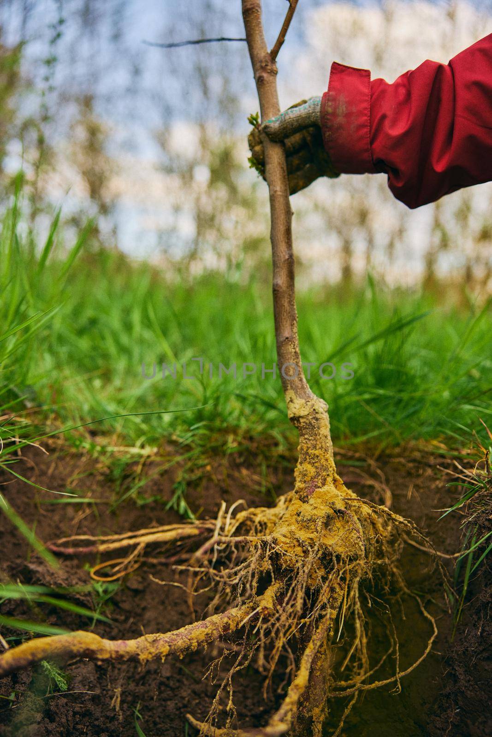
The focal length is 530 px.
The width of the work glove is 9 centimeters.
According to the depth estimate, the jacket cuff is 58 centimeters from the camera.
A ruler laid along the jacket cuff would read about 12 centimeters.
